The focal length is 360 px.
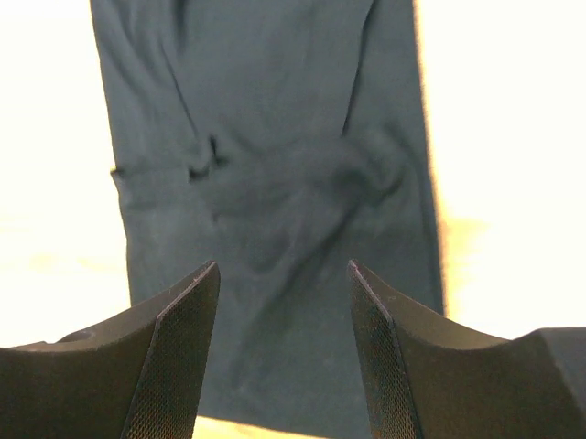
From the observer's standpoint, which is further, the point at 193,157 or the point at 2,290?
the point at 2,290

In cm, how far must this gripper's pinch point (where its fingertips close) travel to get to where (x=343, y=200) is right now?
9.5

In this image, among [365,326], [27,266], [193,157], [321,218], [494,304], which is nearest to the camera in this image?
[365,326]

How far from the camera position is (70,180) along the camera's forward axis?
1.107 feet

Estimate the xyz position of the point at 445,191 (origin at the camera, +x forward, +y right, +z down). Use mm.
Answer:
(205, 86, -17)

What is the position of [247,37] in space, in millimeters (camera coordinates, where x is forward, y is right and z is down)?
(245, -33, -126)

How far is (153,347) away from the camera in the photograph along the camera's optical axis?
0.082 m

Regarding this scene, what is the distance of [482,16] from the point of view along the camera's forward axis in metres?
0.188

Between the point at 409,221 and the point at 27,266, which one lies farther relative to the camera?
the point at 27,266

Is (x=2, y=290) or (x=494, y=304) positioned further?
(x=2, y=290)

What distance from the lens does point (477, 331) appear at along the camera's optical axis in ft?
0.253

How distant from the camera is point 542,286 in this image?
7.48 inches

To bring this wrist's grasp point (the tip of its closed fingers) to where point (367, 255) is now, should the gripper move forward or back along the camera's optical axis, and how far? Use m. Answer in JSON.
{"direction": "forward", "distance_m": 0.079}

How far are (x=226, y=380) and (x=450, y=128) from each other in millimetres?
244

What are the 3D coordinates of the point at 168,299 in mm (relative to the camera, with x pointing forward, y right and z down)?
(103, -37, 23)

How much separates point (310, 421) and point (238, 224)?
15.2 centimetres

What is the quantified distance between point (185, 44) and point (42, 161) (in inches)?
7.94

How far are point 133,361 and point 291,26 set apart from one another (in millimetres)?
224

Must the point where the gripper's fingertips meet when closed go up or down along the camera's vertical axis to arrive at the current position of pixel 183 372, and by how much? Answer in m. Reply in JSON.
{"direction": "down", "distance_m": 0.024}

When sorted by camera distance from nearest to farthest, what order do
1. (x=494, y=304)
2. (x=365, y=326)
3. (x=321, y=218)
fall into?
(x=365, y=326) → (x=494, y=304) → (x=321, y=218)

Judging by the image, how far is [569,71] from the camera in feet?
0.575

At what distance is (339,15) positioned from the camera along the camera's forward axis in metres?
0.218

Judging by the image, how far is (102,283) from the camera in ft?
1.099

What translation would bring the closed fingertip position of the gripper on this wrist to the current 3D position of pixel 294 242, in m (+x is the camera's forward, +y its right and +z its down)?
(0.099, 0.005, -0.005)

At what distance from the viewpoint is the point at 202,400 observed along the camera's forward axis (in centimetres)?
29.9

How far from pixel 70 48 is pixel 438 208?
0.339m

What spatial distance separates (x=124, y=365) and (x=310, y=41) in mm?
217
